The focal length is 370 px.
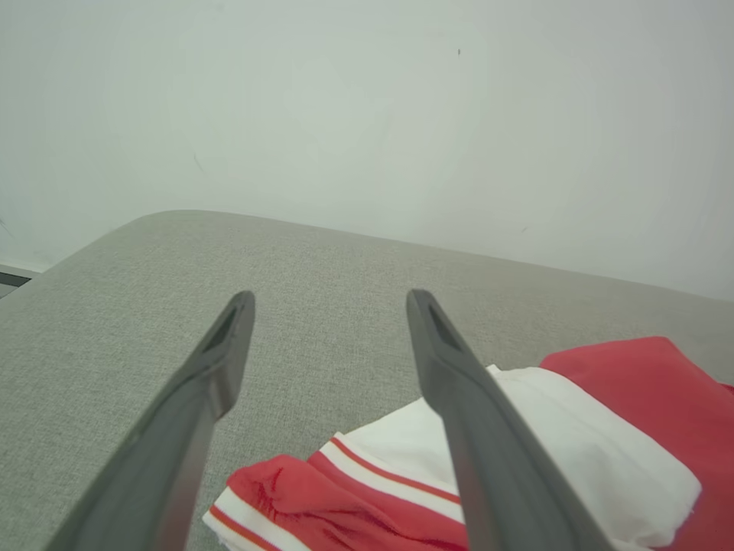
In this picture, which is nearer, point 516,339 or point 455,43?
point 516,339

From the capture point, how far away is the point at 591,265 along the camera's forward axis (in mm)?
701

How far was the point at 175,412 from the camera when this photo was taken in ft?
0.212

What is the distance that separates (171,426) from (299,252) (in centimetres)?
36.4

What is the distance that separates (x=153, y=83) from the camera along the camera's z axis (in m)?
0.585

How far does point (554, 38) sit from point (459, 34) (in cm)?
13.4

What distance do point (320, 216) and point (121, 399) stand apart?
50.4cm

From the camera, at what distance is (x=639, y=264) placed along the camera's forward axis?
0.697 meters

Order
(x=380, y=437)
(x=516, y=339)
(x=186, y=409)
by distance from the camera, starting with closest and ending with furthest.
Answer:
(x=186, y=409) < (x=380, y=437) < (x=516, y=339)

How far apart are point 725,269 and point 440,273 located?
614 millimetres

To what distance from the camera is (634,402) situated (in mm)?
222

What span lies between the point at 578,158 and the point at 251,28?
54.9 cm

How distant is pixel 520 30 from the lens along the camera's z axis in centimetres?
55.2

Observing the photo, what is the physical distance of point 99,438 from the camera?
193mm

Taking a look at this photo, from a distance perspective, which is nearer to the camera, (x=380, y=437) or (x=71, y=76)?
(x=380, y=437)

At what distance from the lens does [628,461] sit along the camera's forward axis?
18.0 centimetres

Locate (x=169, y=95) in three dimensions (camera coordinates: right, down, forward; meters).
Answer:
(-0.331, -0.304, 0.593)

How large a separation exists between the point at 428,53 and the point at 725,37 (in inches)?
16.26

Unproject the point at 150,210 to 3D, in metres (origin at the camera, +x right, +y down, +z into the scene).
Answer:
(-0.422, -0.129, 0.680)

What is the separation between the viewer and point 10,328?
25.5cm

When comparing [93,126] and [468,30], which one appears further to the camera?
[93,126]

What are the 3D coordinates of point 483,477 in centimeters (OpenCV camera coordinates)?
(2.0, 3.4, 6.3)

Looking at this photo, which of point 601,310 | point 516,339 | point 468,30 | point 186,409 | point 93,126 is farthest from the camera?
point 93,126
